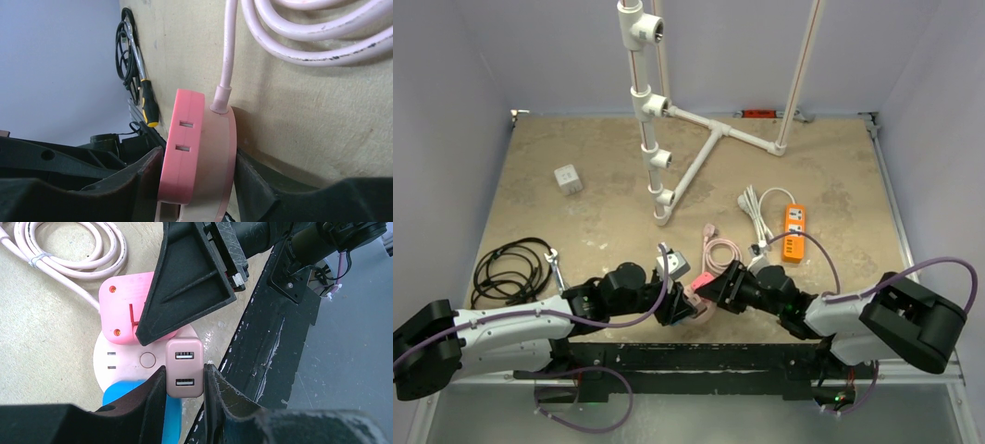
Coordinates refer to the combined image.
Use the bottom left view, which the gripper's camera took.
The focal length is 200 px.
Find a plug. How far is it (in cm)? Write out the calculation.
Pixel: (184, 356)
Opposite edges: (183, 337), (185, 397)
Size in pixels = √((185 - 183)² + (397 - 337)²) = 60 px
Actual size ≈ 4.0 cm
Distance from the camera = focal length × actual size / size in pixels = 200 × 4.0 / 60 = 13.3 cm
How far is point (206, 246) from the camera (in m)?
0.130
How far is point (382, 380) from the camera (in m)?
0.376
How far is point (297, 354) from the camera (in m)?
0.306
